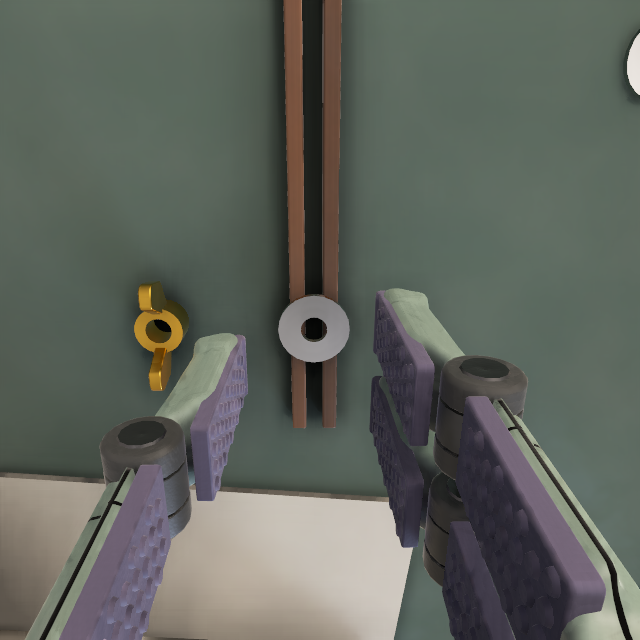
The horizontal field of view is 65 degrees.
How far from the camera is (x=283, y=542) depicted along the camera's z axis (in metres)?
0.211

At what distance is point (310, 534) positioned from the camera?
0.688 feet

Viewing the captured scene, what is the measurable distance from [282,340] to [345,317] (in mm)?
23

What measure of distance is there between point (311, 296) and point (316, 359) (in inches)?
0.90

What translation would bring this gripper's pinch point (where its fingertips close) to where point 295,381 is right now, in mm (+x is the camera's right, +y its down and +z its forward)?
(-6, 3, 50)

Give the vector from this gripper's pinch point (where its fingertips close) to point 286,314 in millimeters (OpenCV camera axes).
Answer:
(-9, -21, 39)

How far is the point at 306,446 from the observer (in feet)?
0.651

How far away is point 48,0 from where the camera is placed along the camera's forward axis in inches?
5.67

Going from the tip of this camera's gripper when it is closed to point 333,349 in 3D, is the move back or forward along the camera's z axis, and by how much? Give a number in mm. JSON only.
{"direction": "forward", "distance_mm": 44}

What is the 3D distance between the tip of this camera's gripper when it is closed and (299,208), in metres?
0.061

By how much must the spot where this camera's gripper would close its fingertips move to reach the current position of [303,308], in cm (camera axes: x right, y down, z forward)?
(-0.3, -2.3, 3.9)

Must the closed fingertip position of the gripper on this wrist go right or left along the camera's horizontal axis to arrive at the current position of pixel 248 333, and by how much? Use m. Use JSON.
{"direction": "left", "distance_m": 0.023}

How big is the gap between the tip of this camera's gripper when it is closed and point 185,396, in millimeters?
34

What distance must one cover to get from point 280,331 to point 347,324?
0.023 meters

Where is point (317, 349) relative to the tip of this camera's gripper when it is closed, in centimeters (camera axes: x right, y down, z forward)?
(0.2, -0.9, 4.4)

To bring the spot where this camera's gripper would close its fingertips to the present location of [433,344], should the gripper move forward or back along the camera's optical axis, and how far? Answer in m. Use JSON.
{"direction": "back", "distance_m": 0.027}

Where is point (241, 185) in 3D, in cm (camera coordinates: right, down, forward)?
(-2.5, -4.3, 16.3)

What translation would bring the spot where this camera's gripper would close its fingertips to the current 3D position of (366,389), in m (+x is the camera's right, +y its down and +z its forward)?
(0.020, 0.007, 0.061)

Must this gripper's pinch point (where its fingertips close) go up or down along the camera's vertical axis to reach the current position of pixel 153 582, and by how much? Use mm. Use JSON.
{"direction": "down", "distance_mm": 23}

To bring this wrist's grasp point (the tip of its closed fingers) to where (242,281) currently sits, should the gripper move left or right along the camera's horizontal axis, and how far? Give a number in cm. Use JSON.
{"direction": "left", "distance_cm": 2.4}
